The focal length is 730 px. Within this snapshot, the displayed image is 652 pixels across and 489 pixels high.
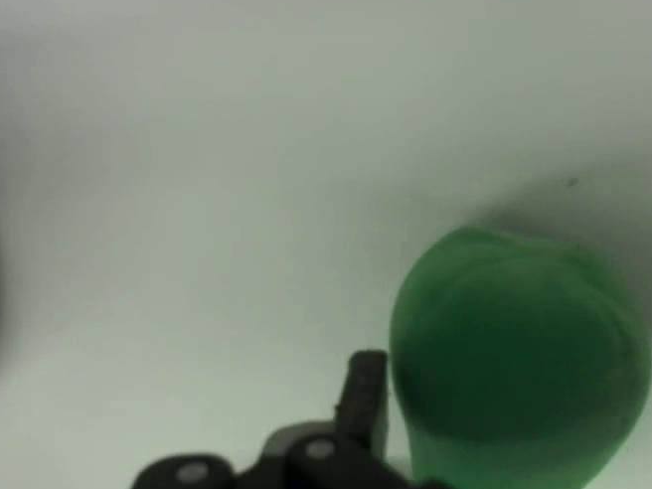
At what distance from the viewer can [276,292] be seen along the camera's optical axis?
0.232 m

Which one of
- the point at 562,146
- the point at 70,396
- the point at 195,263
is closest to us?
the point at 562,146

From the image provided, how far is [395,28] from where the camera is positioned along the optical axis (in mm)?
207

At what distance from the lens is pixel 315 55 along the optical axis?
217mm

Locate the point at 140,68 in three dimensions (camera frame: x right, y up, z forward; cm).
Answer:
(-5.6, 5.4, 23.9)

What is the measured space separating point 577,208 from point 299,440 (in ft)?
0.371

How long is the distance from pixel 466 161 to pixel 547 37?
0.129 ft

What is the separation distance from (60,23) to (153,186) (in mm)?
58

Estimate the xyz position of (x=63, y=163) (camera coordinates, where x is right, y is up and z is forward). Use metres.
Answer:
(-0.084, 0.026, 0.255)

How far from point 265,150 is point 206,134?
20 mm

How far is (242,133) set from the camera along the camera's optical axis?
0.752ft

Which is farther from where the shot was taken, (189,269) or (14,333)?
(14,333)

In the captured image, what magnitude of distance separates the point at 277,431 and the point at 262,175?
0.077 metres

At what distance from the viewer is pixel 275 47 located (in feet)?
0.726

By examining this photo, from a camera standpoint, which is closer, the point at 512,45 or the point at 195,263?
the point at 512,45

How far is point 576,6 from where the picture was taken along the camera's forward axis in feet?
0.614

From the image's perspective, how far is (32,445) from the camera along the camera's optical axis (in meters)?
0.276

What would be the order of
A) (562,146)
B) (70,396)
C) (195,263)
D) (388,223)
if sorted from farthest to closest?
(70,396) > (195,263) > (388,223) > (562,146)

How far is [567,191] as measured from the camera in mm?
194

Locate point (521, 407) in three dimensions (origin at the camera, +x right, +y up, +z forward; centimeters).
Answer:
(4.1, -3.5, 14.9)

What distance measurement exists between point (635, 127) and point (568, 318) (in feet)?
0.222

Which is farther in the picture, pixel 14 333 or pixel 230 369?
pixel 14 333

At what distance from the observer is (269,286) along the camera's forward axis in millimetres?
232
